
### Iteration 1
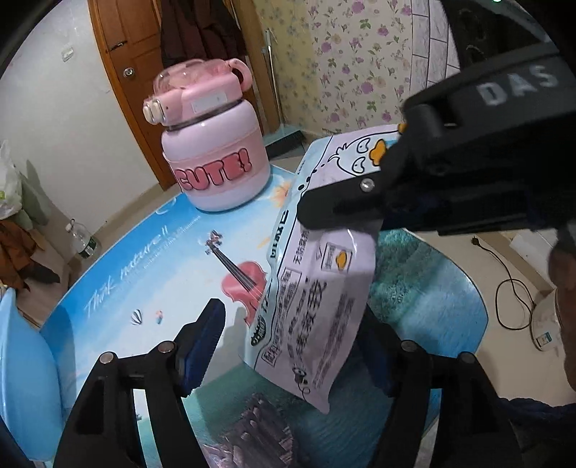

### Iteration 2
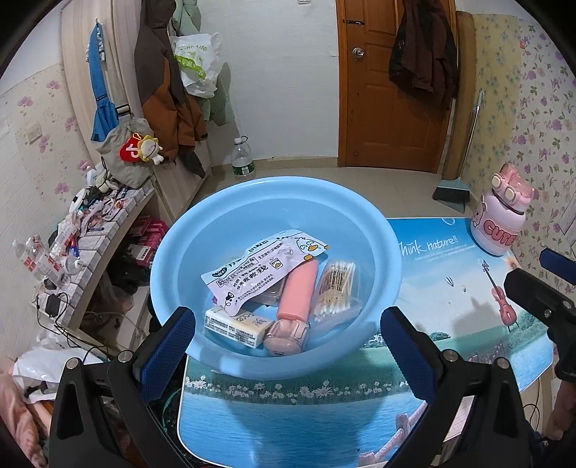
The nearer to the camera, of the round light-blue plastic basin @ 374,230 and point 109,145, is the round light-blue plastic basin @ 374,230.
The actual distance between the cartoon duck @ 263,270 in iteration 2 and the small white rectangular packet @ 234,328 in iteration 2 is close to 7.4 cm.
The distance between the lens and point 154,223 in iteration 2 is 102.6 cm.
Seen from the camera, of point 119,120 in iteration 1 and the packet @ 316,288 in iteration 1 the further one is point 119,120 in iteration 1.
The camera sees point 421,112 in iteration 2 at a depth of 117.8 cm.
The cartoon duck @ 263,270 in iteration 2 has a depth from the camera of 24.8 cm.
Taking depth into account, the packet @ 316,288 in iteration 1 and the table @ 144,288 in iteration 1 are 17.9 cm apart.
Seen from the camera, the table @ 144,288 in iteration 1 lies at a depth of 18.3 cm.
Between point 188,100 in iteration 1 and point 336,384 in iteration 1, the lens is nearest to point 336,384 in iteration 1.
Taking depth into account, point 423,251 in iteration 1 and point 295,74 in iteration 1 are 137.9 cm apart.
